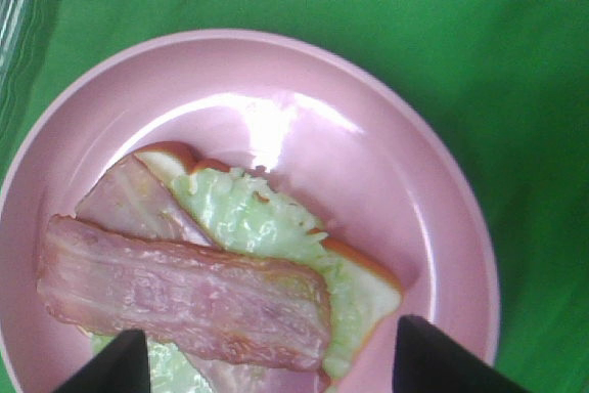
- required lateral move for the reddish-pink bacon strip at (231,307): Left
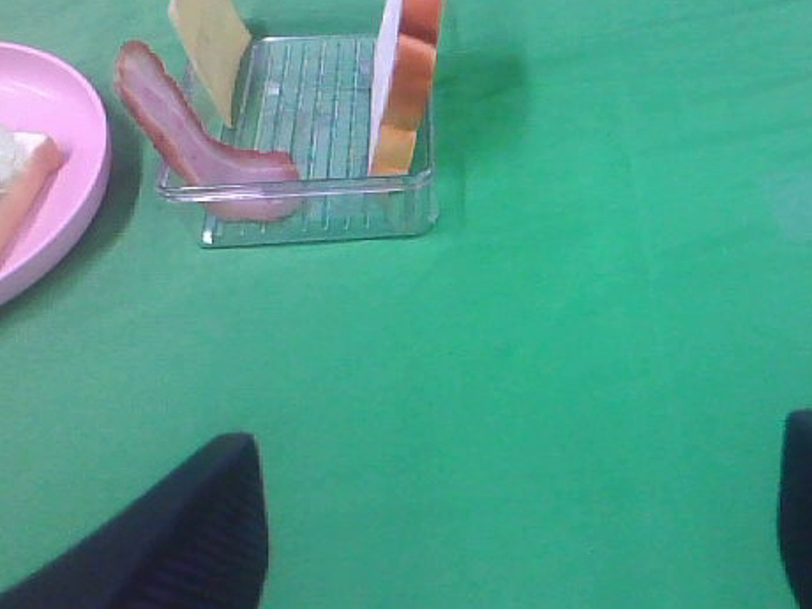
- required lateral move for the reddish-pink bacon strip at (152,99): Left
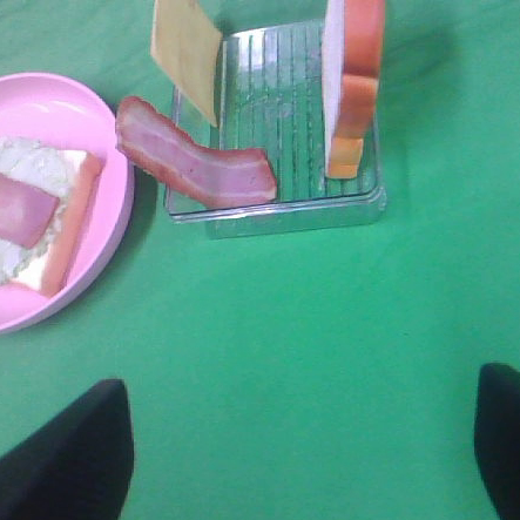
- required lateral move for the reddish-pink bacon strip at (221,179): Left
